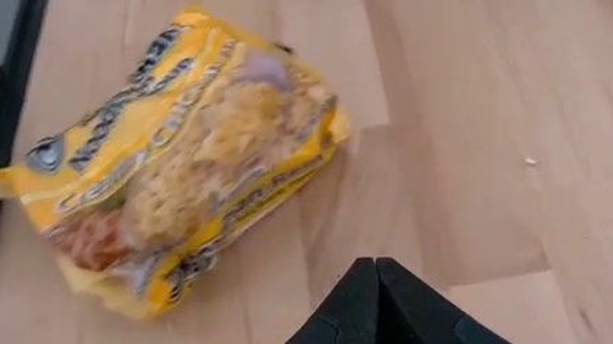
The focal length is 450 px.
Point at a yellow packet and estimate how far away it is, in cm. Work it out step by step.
Location: (143, 187)
Edges: (58, 261), (289, 55)
Size in the image = √((289 − 58)² + (261 − 55)²) = 310 px
True size ≈ 12.1 cm
Depth = focal length × true size / size in the image = 450 × 12.1 / 310 = 17.6 cm
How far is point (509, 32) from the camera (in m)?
0.221
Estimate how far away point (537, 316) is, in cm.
16.3
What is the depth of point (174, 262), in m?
0.162
